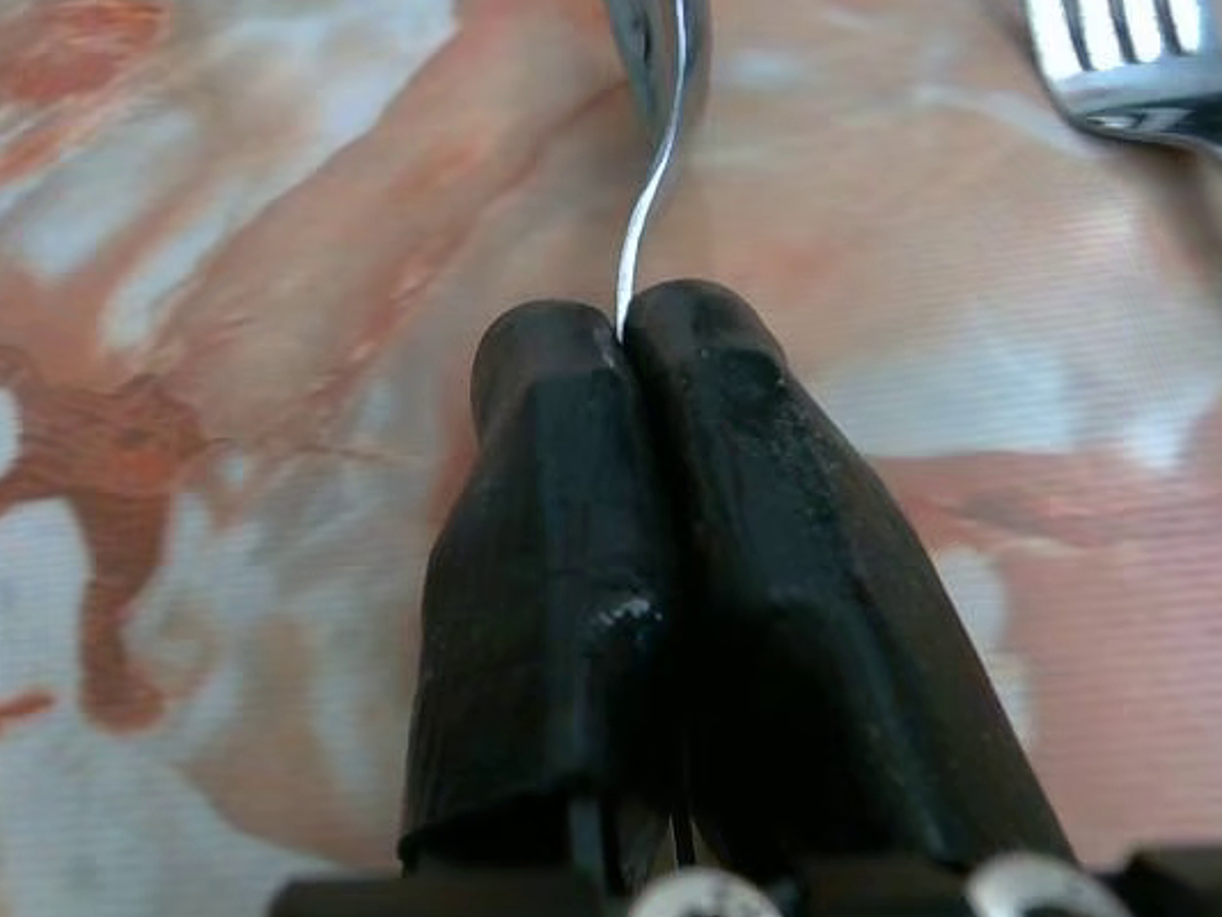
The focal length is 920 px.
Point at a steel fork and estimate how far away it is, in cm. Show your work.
Pixel: (1136, 63)
Edge pixels: (1045, 78), (1210, 17)
Apparent size = √((1210 − 1045)² + (78 − 17)²) = 176 px
Real size ≈ 2.5 cm
Distance from the camera = focal length × real size ÷ apparent size = 920 × 2.5 ÷ 176 = 13.1 cm
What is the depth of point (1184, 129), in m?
0.122
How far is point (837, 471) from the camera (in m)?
0.083
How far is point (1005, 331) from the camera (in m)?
0.112
